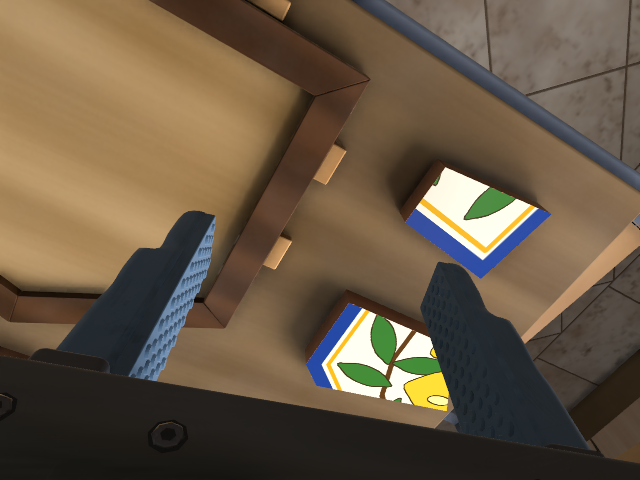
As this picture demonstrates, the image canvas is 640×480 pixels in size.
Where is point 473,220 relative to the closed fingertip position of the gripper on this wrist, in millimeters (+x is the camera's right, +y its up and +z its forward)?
(76, 18, 72)

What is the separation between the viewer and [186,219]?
0.136 m

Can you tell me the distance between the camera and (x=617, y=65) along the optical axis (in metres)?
0.998

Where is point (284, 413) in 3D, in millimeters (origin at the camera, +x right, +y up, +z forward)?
(-5, -24, 62)

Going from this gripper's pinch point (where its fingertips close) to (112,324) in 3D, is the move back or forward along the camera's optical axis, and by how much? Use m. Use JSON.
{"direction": "back", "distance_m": 0.065}

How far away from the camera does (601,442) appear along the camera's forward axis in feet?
4.427

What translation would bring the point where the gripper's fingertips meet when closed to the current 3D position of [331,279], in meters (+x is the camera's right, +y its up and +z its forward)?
(0.005, -0.014, 0.099)

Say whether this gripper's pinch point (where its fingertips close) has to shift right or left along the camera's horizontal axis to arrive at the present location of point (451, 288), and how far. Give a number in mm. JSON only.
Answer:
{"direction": "right", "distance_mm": 39}

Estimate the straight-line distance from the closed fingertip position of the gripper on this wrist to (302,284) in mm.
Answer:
101

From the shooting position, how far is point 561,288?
0.873 feet

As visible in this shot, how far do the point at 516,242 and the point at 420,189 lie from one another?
0.059m

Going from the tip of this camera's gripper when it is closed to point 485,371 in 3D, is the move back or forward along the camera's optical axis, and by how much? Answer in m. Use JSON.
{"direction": "back", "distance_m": 0.047}

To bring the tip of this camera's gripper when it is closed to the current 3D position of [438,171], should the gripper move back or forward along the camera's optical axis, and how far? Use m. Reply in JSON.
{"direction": "forward", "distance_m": 0.062}

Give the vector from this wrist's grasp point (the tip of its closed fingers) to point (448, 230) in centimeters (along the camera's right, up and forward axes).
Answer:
(6.4, 1.3, 7.4)

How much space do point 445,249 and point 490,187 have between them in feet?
0.125

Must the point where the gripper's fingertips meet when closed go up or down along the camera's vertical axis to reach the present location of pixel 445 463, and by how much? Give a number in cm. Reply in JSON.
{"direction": "down", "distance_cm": 2.3}

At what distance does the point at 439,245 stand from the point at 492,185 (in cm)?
4.0

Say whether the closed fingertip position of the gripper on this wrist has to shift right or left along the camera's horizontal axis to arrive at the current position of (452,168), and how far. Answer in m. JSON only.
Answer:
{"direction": "right", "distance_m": 0.063}

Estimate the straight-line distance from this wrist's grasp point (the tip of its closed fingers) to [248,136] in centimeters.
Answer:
8.3

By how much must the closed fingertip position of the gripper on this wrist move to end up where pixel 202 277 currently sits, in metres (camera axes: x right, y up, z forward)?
(-0.037, -0.004, -0.014)
